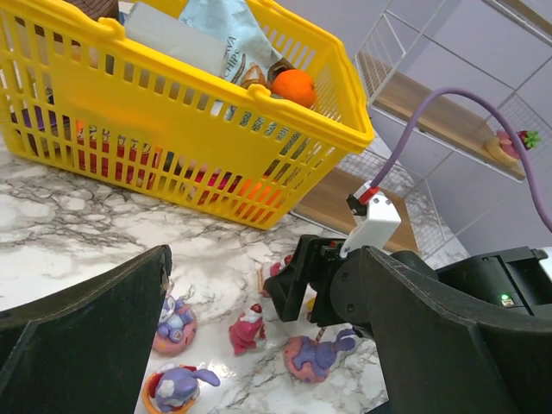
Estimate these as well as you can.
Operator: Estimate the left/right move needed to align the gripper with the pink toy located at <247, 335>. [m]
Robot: 0.028 m to the left, approximately.
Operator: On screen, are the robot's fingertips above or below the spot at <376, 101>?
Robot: In the image, the robot's fingertips are below the spot at <376, 101>.
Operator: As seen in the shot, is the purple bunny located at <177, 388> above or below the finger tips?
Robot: The purple bunny located at <177, 388> appears below the finger tips in the shot.
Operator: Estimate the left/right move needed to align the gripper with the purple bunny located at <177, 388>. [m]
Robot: 0.082 m to the left, approximately.
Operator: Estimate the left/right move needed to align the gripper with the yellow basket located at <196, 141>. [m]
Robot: 0.093 m to the left, approximately.
